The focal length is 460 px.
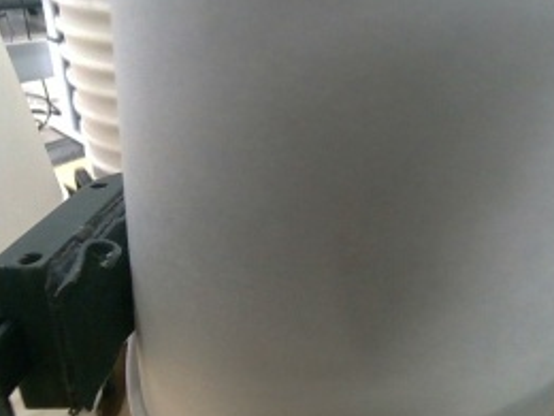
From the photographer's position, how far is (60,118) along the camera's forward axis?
2.064 meters

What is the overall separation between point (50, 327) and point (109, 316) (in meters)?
0.010

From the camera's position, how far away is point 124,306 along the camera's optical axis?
0.082 meters

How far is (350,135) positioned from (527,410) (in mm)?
51

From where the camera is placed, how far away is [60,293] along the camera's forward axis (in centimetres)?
7.0

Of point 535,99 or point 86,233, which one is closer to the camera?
point 535,99

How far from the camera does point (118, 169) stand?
0.244m

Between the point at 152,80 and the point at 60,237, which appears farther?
the point at 60,237

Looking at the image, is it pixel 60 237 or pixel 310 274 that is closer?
pixel 310 274

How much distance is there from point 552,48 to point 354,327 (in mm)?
36

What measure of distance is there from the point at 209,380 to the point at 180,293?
0.014 m

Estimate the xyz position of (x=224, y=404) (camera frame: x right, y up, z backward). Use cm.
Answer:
(-0.7, -2.8, -6.6)

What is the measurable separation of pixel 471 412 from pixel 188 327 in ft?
0.134

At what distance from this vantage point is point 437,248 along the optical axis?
4.9cm

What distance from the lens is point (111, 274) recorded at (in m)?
0.078

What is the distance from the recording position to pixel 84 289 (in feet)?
0.241

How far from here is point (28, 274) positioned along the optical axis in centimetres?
6.9

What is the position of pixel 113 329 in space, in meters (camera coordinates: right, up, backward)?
(-0.027, -0.020, -0.080)

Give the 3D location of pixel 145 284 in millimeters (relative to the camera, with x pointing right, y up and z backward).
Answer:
(-19, -11, -70)

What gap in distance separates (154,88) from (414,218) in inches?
1.27

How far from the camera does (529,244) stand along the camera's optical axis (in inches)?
1.95
